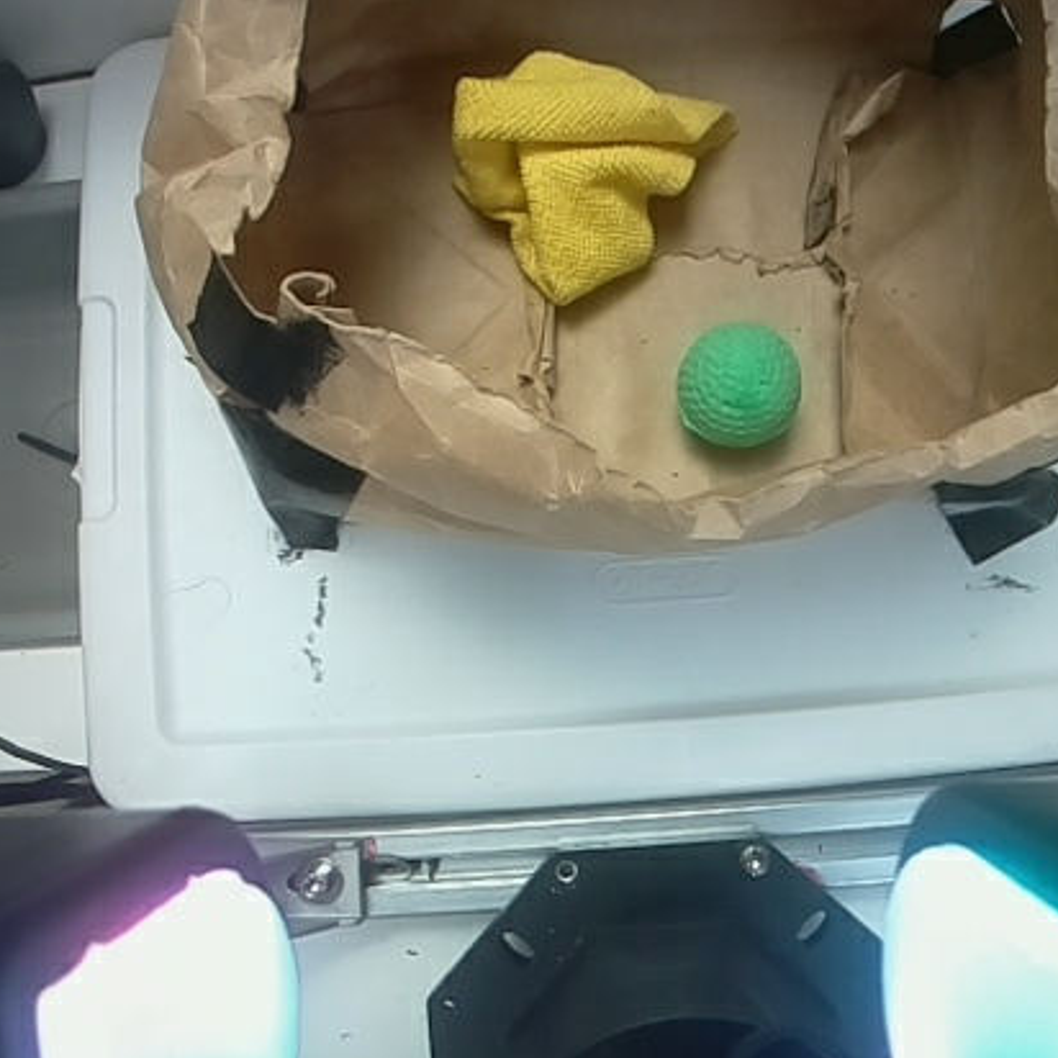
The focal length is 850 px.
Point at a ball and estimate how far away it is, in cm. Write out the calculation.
Location: (740, 371)
Edges: (739, 324), (739, 448)
Apparent size = 448 − 324 = 124 px
Real size ≈ 3.9 cm
Distance = focal length × real size / apparent size = 850 × 3.9 / 124 = 26.7 cm
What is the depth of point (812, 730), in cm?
28.0
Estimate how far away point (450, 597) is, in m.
0.289
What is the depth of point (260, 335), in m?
0.169
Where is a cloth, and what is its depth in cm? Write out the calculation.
Location: (563, 142)
Edges: (457, 84), (645, 209)
Apparent size = √((645 − 457)² + (209 − 84)²) = 226 px
Real size ≈ 7.1 cm
Distance = focal length × real size / apparent size = 850 × 7.1 / 226 = 26.7 cm
